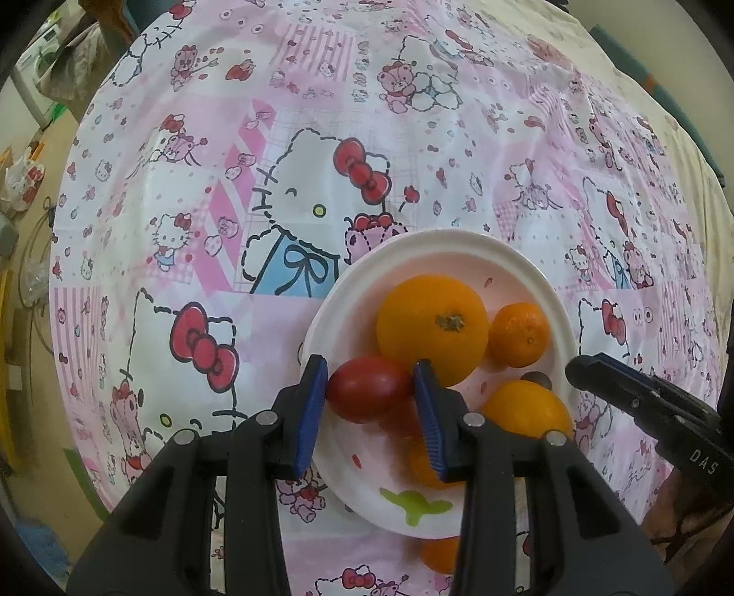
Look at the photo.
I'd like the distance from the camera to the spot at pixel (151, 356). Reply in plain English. The camera sees the spot at pixel (151, 356) at a depth of 0.114 m.
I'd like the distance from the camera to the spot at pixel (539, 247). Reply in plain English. The camera sees the spot at pixel (539, 247) at a depth of 0.208 m.
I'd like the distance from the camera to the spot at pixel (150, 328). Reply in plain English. The camera sees the spot at pixel (150, 328) at a depth of 0.116 m.
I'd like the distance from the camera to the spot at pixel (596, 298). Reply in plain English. The camera sees the spot at pixel (596, 298) at a depth of 0.196 m.
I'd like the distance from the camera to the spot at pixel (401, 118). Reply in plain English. The camera sees the spot at pixel (401, 118) at a depth of 0.214 m.
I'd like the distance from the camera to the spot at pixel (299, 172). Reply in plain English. The camera sees the spot at pixel (299, 172) at a depth of 0.180 m.
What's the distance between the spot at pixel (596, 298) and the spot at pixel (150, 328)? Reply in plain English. distance from the spot at pixel (596, 298) to the spot at pixel (150, 328) is roughly 0.334 m
